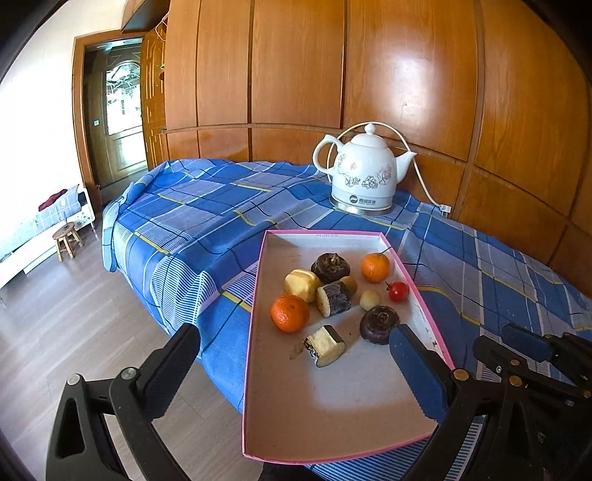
Q: Would a gripper moving from the orange at x=291, y=313 to the red cherry tomato at x=397, y=289 need to go leftward in the frame?
A: No.
Q: Which way do you tap the red cherry tomato at x=397, y=289, right or left in this view, to open the gap between it and the orange at x=291, y=313?
A: Right.
